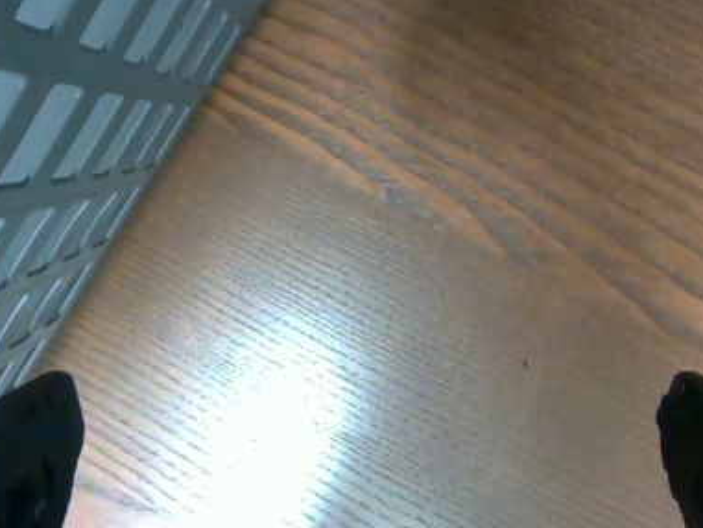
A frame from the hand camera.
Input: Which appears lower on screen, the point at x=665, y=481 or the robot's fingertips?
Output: the point at x=665, y=481
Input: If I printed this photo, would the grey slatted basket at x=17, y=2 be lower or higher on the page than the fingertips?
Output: higher
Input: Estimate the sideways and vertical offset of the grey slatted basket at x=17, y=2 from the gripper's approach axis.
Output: left by 6.7 cm and up by 5.5 cm
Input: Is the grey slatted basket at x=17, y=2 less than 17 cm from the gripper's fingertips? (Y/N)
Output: Y
